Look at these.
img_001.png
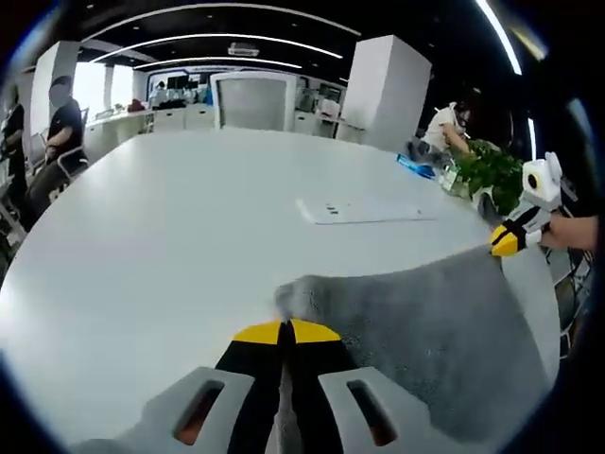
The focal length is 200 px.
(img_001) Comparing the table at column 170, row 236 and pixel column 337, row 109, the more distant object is pixel column 337, row 109.
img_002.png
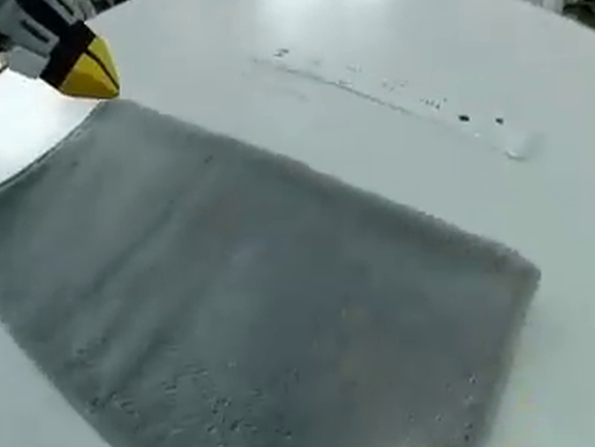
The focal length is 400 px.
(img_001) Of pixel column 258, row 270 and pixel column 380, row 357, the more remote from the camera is pixel column 258, row 270.
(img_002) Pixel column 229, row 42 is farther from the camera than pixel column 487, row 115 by 11.2 cm.
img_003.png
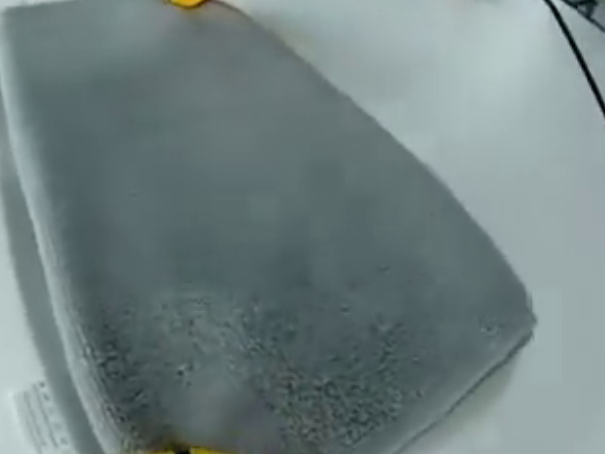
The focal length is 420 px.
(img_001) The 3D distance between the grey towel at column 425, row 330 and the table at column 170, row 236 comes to 24.3 cm.
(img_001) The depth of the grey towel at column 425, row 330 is 11.8 cm.
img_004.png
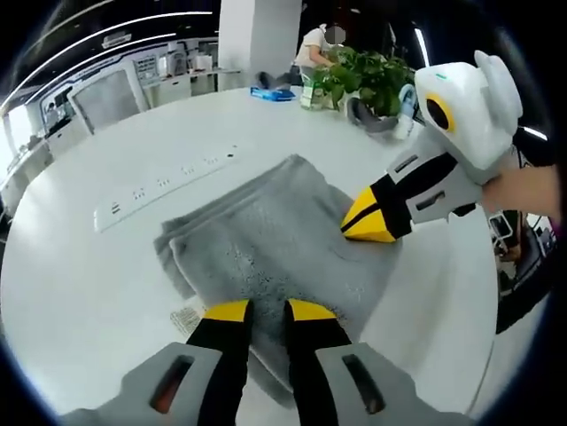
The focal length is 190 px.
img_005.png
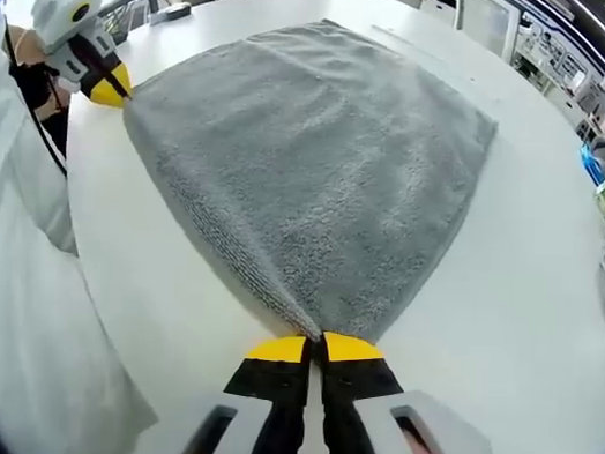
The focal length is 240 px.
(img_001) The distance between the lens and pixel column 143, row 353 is 8.2 cm.
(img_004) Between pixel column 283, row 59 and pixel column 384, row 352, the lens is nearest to pixel column 384, row 352.
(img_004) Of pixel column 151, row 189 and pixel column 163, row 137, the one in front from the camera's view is pixel column 151, row 189.
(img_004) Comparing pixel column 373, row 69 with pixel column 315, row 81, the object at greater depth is pixel column 315, row 81.
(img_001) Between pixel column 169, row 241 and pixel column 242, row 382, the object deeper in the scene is pixel column 169, row 241.
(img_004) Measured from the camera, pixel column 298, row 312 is 8.9 cm away.
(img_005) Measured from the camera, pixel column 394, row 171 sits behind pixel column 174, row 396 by 7.2 cm.
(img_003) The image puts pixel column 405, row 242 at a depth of 16.3 cm.
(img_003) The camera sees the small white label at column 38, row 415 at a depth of 10.6 cm.
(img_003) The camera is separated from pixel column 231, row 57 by 21.8 cm.
